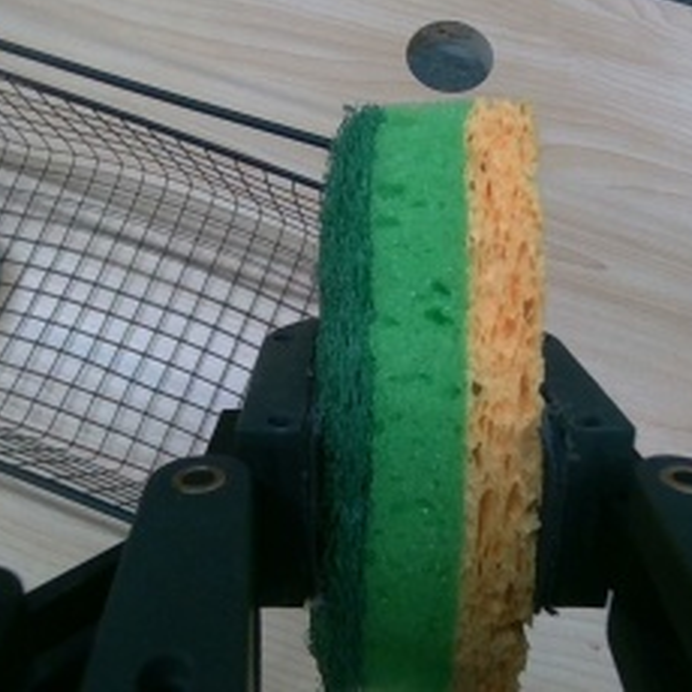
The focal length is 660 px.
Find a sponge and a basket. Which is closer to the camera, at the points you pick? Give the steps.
Sponge: at (428, 341), depth ≈ 7.4 cm
Basket: at (154, 230), depth ≈ 33.9 cm
Depths: 7.4 < 33.9
Closer to the camera: sponge
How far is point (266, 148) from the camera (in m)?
0.353
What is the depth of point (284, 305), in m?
0.327
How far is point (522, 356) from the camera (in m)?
0.075
